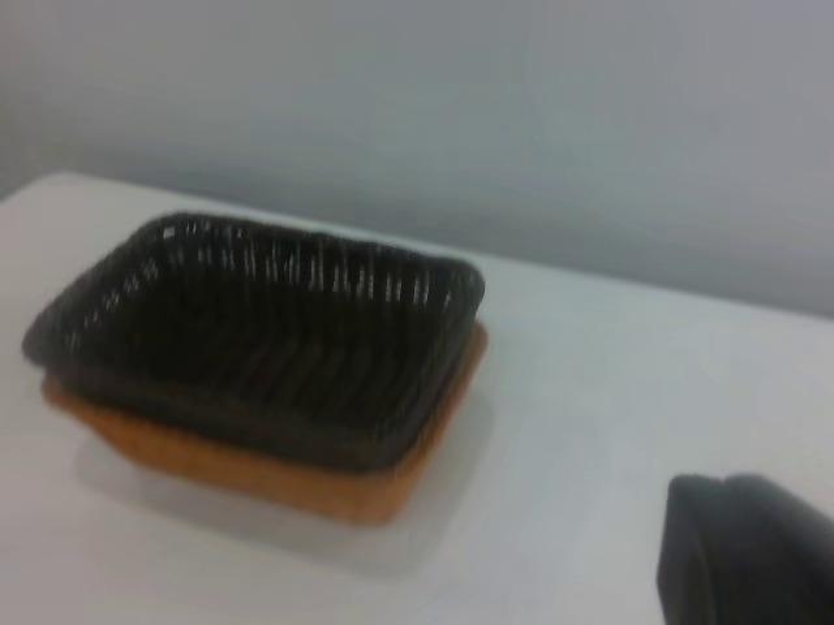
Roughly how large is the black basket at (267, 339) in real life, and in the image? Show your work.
Actual span ≈ 29.4 cm
Opposite edges: (60, 294), (448, 375)
Apparent span = √((448 − 60)² + (375 − 294)²) = 396 px
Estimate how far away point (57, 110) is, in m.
1.01
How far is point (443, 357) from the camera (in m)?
0.54
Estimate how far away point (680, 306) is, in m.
0.77
